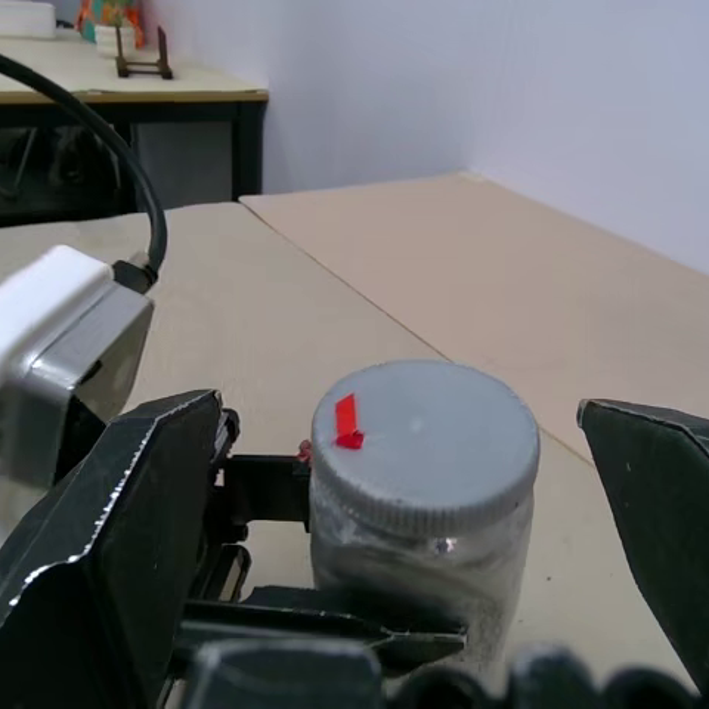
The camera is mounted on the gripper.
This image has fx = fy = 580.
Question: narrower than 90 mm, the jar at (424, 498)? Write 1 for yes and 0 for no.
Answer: 1

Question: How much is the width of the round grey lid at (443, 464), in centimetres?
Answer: Around 4.6 cm, I'd say.

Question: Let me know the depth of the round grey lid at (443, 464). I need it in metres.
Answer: Roughly 0.115 m.

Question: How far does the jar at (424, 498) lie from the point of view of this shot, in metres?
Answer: The camera is 0.109 m from the jar at (424, 498).

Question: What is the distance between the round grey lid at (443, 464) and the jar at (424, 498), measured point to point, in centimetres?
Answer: They're about 0.9 cm apart.

